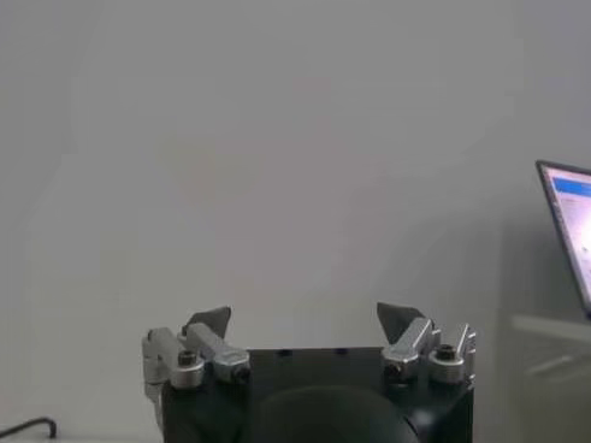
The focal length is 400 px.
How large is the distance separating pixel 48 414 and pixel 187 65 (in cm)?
52.3

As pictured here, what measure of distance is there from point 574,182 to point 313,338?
0.483m

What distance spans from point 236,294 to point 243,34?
1.302 ft

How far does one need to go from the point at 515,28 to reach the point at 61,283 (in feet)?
2.835

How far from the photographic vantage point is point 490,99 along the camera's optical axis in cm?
69.8

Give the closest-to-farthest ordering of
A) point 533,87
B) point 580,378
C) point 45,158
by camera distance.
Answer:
point 580,378 → point 45,158 → point 533,87

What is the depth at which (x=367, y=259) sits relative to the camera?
2.045 ft

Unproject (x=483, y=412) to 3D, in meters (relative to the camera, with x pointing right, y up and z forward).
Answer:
(0.300, -0.305, 0.623)

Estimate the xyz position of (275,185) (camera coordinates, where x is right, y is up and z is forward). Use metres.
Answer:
(-0.031, 0.054, 0.609)

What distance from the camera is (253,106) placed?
612 mm

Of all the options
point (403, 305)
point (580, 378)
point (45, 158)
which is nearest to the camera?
point (580, 378)

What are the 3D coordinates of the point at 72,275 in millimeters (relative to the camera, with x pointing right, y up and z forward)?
(-309, -74, 544)

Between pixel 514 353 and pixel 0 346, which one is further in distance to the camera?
pixel 514 353

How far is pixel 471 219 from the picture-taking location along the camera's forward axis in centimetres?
66.5

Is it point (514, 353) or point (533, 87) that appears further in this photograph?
point (533, 87)

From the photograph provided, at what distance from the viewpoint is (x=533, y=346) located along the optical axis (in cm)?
65.3

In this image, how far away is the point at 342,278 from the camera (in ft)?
2.008

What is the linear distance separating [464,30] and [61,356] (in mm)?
822

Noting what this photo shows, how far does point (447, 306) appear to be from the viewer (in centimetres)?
63.6

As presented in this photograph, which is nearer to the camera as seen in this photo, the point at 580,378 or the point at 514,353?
the point at 580,378

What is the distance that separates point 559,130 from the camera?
0.717 metres

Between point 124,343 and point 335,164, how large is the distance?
406 mm

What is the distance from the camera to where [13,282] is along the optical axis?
53.1 centimetres
